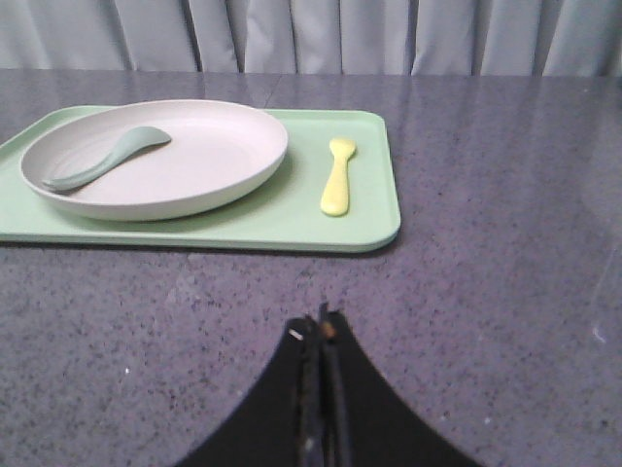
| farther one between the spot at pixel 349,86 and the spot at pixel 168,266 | The spot at pixel 349,86. |
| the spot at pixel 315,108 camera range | 23.6 inches. |
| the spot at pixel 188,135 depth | 19.9 inches. |
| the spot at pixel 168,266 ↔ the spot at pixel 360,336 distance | 5.6 inches. |
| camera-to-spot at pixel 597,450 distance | 8.3 inches. |
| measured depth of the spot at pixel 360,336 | 10.6 inches. |
